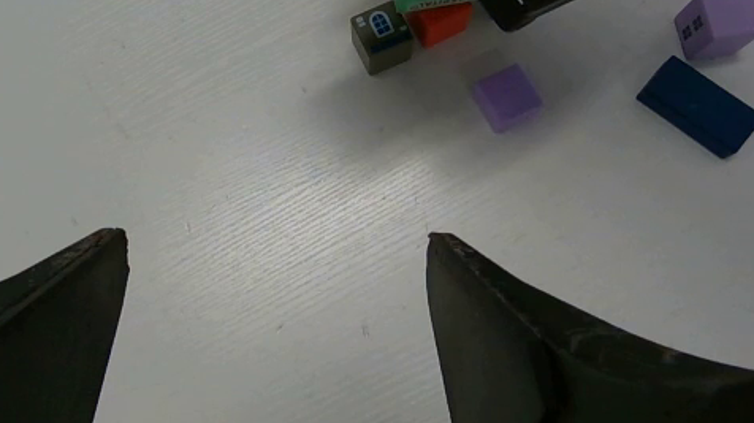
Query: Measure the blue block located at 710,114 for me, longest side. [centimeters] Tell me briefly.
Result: Best guess, 5.9 centimetres.
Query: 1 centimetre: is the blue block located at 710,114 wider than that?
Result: yes
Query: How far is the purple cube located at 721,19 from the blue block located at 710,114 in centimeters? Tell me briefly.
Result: 5.4 centimetres
